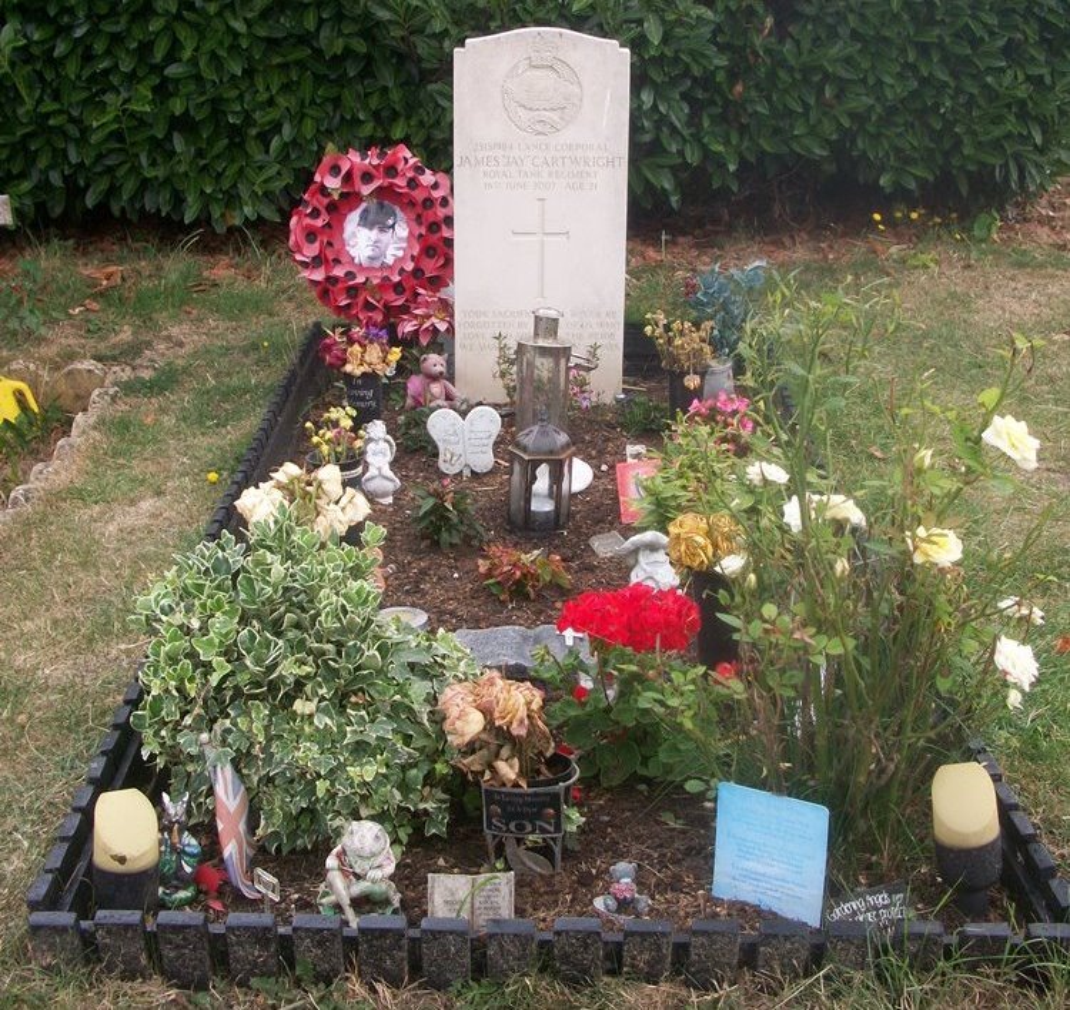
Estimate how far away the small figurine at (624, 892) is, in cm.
281.4
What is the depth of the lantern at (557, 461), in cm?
466.0
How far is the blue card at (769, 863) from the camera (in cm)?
273.6
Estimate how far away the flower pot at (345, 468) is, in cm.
496.1
